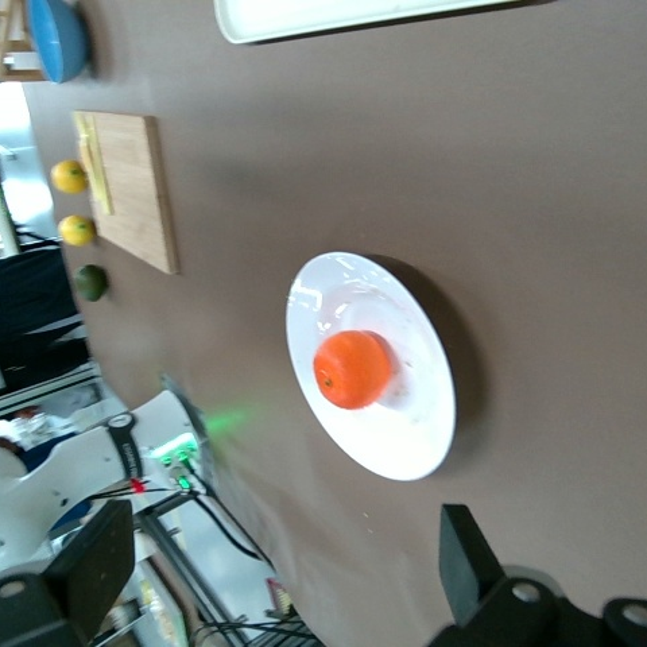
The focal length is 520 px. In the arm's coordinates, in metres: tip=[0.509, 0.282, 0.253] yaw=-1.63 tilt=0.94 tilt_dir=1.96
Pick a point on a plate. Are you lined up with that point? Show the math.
Plate: at (410, 440)
Going straight down, the gripper lands at: (633, 297)
Offset right in the picture ≈ -0.142 m
Offset up in the picture ≈ -0.185 m
Picture right, in the arm's axes = (cos(yaw), sin(yaw)) = (cos(-1.63), sin(-1.63)) = (-0.059, -0.998)
Picture up, in the arm's axes = (-sin(yaw), cos(yaw)) = (0.998, -0.059)
Move = offset right × picture right + offset up × picture up = -0.142 × (-0.059, -0.998) + (-0.185) × (0.998, -0.059) = (-0.176, 0.153) m
Target = tip + move = (0.509, 0.282) + (-0.176, 0.153) = (0.333, 0.435) m
Distance to move = √((-0.176)² + 0.153²) = 0.233 m
Lined up (within 0.02 m)? 0.233 ≥ 0.02, so no
